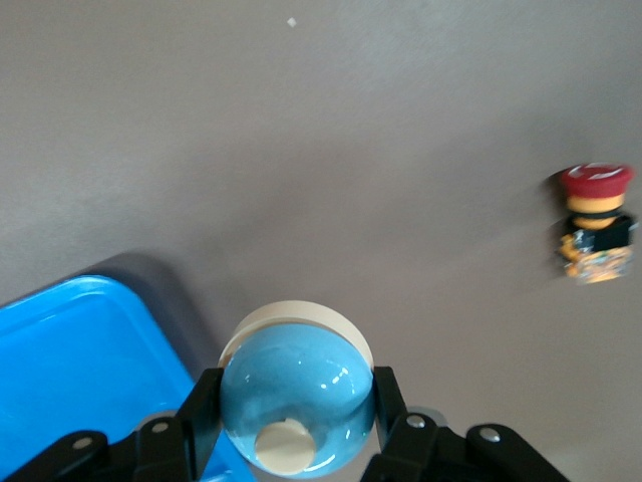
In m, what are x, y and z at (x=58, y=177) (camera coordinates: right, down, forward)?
(-0.187, -0.046, 0.271)

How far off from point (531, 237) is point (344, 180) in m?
0.14

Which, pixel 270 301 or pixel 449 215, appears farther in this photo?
pixel 270 301

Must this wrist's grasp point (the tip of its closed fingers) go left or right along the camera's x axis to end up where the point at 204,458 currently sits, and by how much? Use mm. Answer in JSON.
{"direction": "left", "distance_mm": 28}

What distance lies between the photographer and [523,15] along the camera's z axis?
0.787 ft

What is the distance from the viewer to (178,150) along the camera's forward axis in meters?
0.27

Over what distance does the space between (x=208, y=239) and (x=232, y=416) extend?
0.17 meters

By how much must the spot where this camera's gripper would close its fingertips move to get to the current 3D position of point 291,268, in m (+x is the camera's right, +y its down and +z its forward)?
(-0.013, -0.040, 0.130)

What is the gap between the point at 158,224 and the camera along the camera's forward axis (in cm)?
28.3

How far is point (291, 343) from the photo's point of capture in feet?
0.44

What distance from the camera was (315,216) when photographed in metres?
0.28

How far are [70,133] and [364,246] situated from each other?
0.22 m

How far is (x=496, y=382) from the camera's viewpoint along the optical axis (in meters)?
0.33

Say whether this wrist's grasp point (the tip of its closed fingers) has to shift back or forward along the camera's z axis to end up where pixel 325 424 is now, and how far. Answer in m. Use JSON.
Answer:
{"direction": "back", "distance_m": 0.037}

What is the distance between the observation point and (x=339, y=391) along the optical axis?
0.13 meters

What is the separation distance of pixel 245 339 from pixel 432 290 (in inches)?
7.58

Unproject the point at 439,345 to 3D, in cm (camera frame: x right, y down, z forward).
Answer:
(9.5, 8.4, 31.5)

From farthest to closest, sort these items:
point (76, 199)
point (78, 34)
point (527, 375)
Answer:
1. point (527, 375)
2. point (76, 199)
3. point (78, 34)

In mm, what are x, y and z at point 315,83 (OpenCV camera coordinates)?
(-5, -103, 252)

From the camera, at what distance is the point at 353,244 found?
288 mm

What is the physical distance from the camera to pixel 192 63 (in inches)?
9.78

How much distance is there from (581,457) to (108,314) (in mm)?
431

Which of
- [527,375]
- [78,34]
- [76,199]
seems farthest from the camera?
[527,375]

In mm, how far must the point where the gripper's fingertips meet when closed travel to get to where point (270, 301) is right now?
143

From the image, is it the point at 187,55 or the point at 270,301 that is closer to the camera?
the point at 187,55

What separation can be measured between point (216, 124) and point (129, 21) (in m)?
0.08
